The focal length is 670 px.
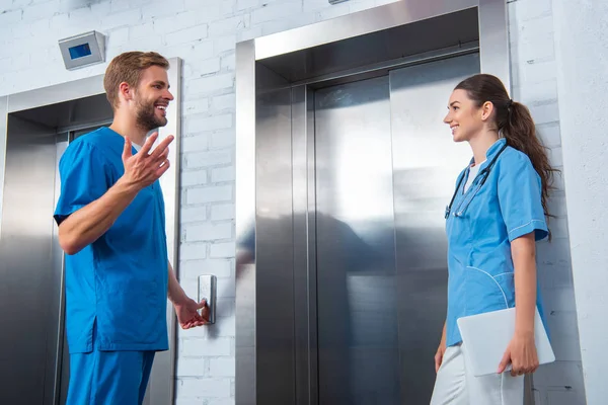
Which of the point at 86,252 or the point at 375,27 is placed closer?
the point at 86,252

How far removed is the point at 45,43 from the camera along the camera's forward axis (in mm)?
3719

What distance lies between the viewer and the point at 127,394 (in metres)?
1.93

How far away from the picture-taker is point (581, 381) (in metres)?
2.20

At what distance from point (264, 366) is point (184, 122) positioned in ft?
3.96

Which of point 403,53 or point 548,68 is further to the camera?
point 403,53

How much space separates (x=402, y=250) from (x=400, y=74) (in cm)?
79

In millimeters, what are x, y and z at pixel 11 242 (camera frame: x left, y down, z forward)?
(1612, 221, 3709)

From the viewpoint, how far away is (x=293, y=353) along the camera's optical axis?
306 centimetres

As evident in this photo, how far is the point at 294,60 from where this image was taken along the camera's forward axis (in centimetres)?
304

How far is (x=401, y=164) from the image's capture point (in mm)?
2906

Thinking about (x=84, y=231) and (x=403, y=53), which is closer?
(x=84, y=231)

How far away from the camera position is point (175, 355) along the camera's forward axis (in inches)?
120

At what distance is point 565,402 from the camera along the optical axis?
2217 millimetres

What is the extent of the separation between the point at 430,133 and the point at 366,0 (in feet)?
2.04

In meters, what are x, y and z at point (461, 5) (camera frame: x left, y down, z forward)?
(-0.60, -0.75, 2.57)

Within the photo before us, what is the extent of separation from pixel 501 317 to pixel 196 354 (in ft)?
5.34

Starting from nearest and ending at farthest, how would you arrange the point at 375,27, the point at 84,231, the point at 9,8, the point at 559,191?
the point at 84,231 < the point at 559,191 < the point at 375,27 < the point at 9,8

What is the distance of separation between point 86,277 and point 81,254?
0.27 ft

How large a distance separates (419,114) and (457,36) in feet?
1.18

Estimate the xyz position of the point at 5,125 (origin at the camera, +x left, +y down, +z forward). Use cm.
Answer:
(167, -43, 377)

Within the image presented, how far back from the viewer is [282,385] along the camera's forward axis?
9.75 ft

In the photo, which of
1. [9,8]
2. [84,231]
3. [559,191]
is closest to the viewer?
[84,231]
